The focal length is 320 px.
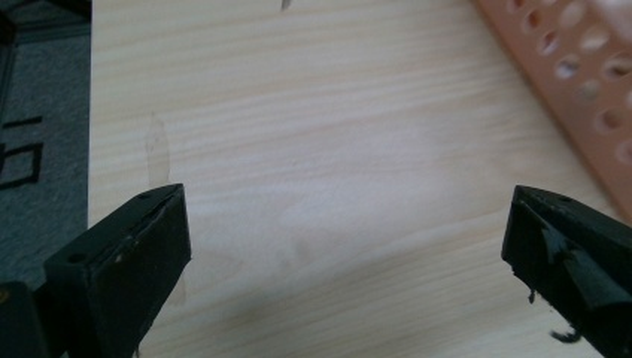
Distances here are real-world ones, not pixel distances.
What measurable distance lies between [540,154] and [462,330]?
0.09 m

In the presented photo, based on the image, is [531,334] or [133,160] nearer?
[531,334]

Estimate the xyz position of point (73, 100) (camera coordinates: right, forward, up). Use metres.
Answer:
(-0.707, 0.936, 0.229)

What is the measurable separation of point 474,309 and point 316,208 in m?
0.07

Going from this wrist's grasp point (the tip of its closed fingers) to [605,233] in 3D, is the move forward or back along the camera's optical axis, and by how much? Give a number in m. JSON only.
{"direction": "back", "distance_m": 0.051}

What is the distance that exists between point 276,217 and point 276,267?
0.070 ft

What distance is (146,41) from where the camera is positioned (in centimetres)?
17.8

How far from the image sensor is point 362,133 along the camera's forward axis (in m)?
0.16

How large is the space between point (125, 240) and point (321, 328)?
0.08 meters

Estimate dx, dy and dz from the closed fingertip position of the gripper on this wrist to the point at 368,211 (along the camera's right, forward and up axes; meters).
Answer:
(0.013, 0.027, -0.006)

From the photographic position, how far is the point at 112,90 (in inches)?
6.45

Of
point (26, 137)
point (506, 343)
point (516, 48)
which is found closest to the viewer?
point (506, 343)

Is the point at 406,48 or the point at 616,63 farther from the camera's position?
the point at 406,48

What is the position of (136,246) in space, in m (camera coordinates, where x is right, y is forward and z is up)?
(-0.037, 0.066, -0.014)

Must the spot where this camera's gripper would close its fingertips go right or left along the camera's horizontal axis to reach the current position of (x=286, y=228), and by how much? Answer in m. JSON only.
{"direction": "left", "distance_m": 0.022}

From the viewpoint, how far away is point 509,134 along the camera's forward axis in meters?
0.16

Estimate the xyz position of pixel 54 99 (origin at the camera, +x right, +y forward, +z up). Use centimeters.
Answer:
(-76.5, 93.8, 23.4)

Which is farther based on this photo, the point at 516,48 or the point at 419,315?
the point at 516,48

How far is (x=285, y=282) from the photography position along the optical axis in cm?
12.8

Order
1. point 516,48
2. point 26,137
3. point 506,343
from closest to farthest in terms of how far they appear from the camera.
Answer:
point 506,343
point 516,48
point 26,137

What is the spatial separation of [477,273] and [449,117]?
0.249ft

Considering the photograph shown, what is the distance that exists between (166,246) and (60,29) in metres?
1.35

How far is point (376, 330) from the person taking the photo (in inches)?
4.78

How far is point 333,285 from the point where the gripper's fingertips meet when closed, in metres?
0.04

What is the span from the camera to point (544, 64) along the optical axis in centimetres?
15.6

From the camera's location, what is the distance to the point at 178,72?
6.66 inches

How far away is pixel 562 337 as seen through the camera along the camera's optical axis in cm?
12.1
